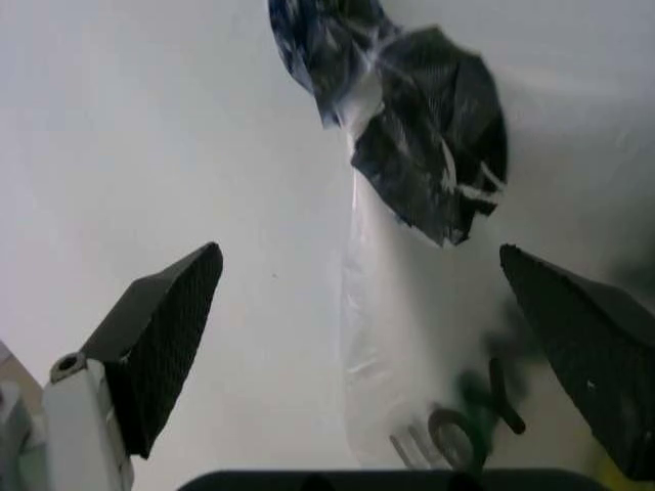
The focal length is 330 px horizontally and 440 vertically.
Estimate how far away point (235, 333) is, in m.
0.291
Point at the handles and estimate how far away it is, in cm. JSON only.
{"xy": [430, 124], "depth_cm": 12.0}
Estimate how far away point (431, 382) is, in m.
0.171
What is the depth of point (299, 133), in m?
0.190
